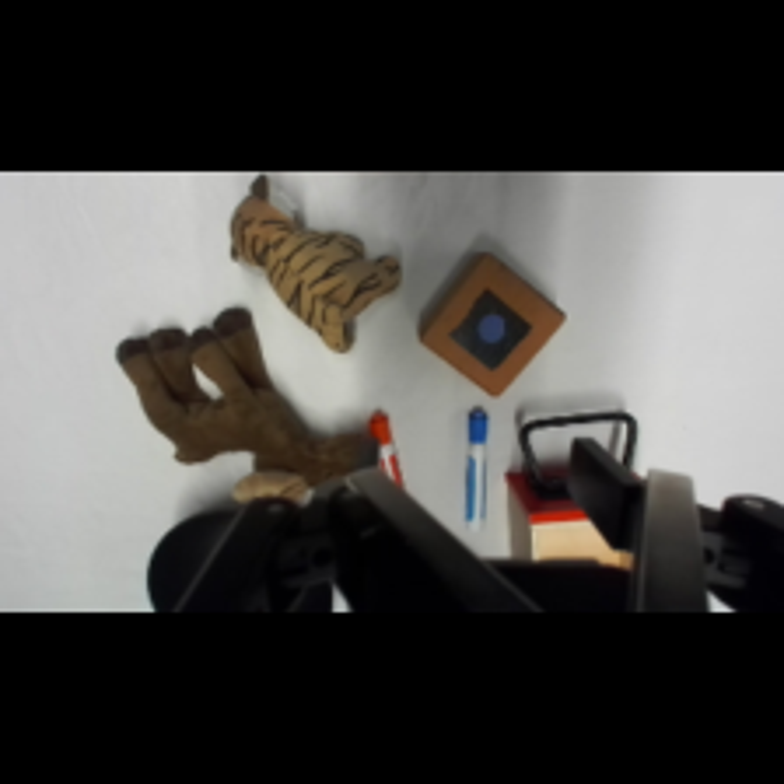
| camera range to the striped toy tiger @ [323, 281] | 306 mm |
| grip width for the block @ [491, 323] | 92 mm |
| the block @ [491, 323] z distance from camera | 349 mm |
